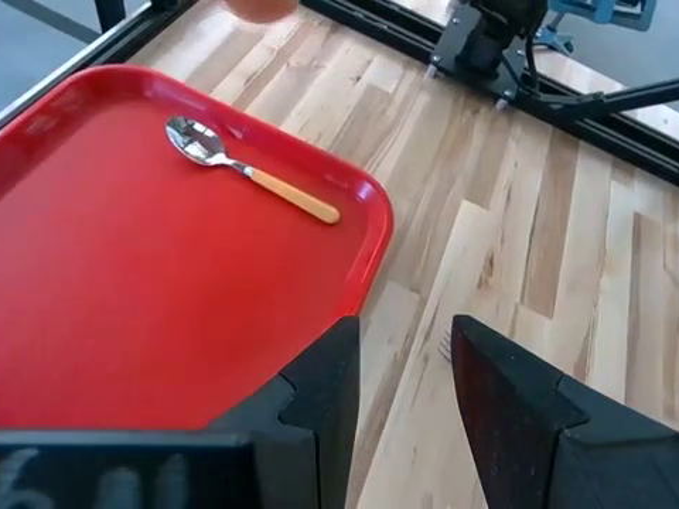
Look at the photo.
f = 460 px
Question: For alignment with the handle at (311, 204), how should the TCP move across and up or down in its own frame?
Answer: left: 7 centimetres, down: 5 centimetres

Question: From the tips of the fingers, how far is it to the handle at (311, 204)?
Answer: 37 centimetres

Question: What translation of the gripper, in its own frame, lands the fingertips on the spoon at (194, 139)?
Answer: left: 19 centimetres, up: 1 centimetre, forward: 37 centimetres

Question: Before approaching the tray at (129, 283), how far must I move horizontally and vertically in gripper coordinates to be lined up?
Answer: left: 21 centimetres, down: 10 centimetres

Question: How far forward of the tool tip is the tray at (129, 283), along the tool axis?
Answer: 26 centimetres

